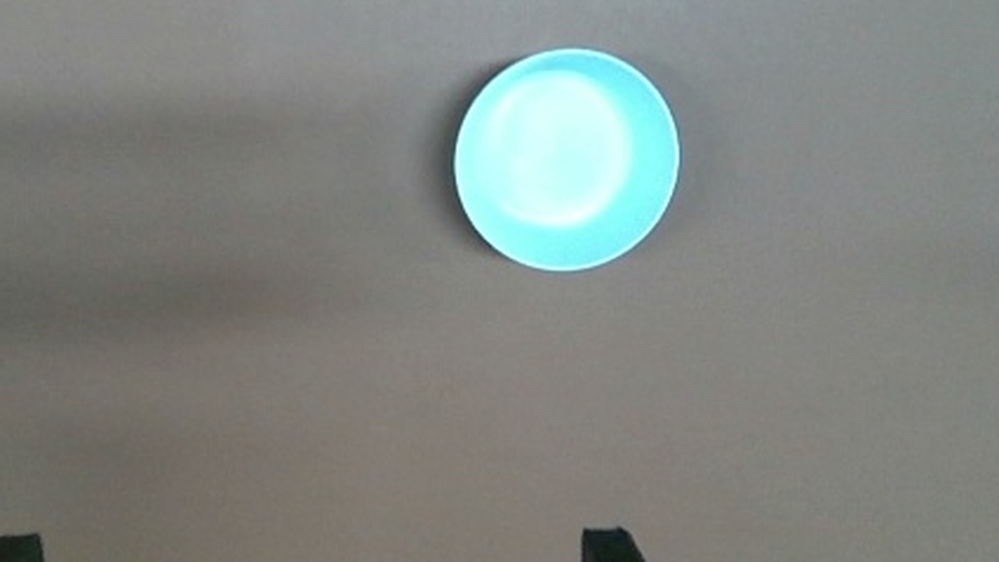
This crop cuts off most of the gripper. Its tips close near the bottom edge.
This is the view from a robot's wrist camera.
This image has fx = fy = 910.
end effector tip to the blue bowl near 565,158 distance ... 14.8 inches
